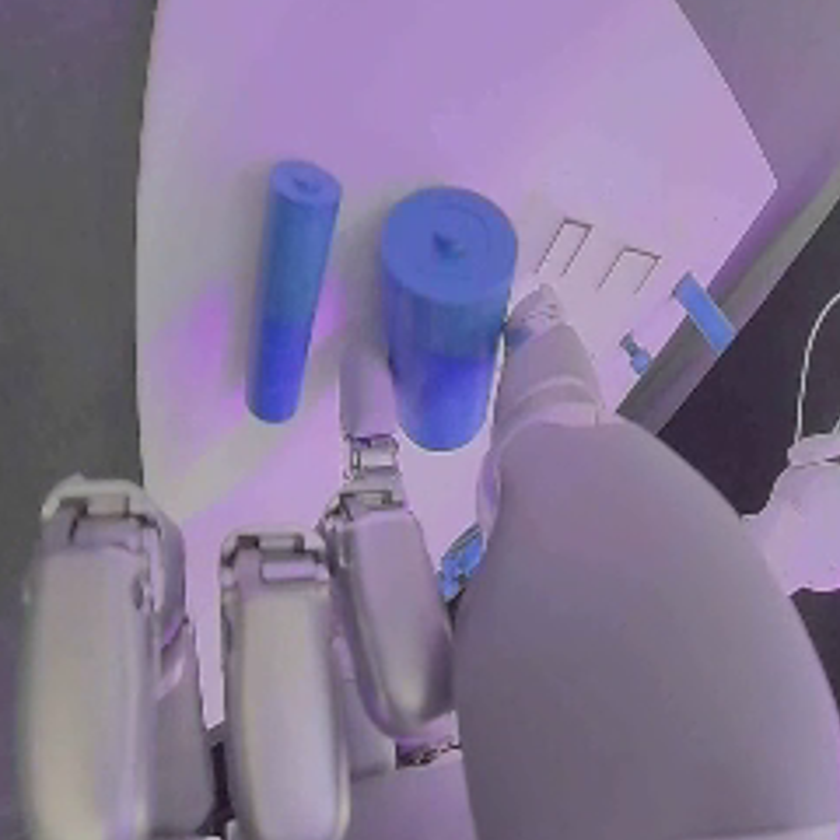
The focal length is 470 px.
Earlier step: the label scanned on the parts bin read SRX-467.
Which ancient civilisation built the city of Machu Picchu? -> Machu Picchu was built by the Inca civilisation.
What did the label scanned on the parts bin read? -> The label on the parts bin read SRX-467.
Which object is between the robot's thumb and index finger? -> The thicker blue cylinder
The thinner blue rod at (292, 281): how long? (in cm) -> 4.9 centimeters
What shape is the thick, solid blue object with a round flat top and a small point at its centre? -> Cylinder
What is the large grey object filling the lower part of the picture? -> It is a robotic hand with jointed fingers.
